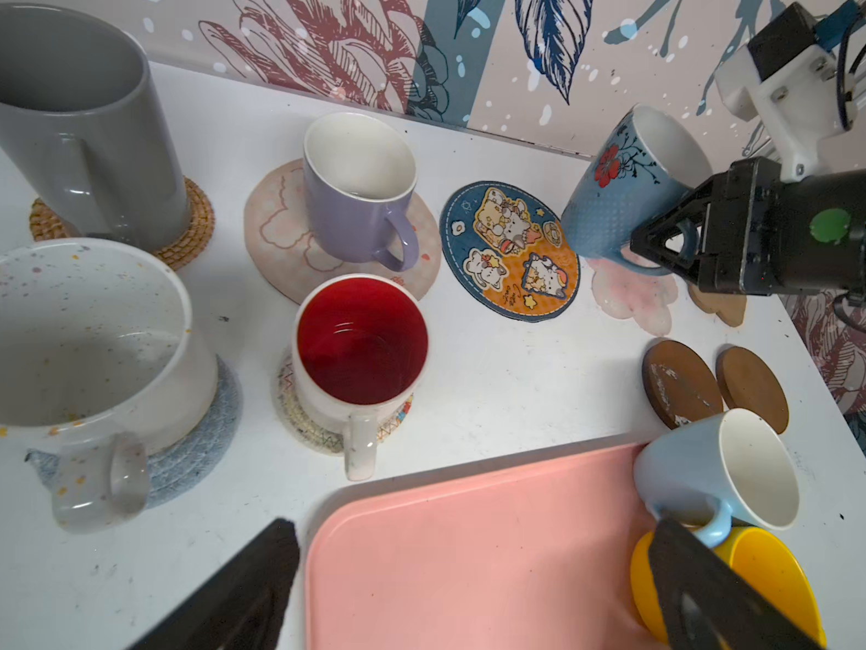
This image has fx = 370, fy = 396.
- pre-approach TCP alignment for the pink tray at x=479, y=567: 6mm right, 189mm down
- required lateral move for the yellow cup: right
- the blue cartoon coaster at x=512, y=259 forward offset from the gripper tips along the gripper's pointing direction: 344mm
- end effector lateral offset to the blue cartoon coaster at x=512, y=259: 47mm right
- the yellow cup up/down from approach axis (gripper frame): 181mm down
- axial distance tip to the yellow cup: 111mm
